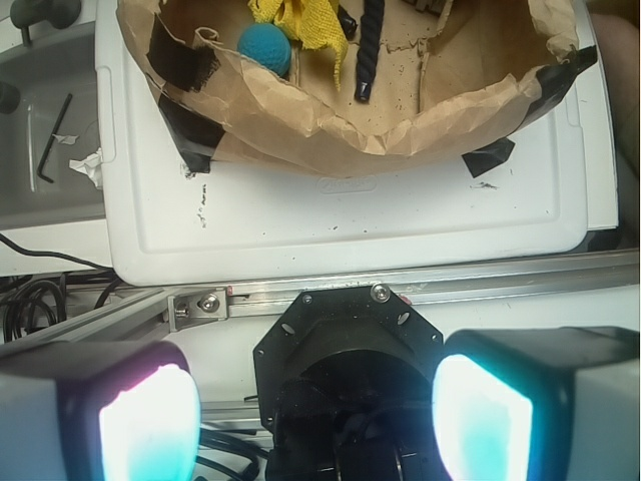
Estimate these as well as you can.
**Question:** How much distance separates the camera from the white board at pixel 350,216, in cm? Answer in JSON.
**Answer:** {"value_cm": 27.3}

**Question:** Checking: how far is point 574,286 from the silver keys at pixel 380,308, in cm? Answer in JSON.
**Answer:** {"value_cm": null}

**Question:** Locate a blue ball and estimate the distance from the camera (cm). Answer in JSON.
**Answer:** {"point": [264, 48], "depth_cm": 23.4}

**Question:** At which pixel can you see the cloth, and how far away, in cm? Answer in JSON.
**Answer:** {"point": [300, 22], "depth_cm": 23.7}

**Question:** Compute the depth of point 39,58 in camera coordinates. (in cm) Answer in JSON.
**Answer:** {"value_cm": 30.0}

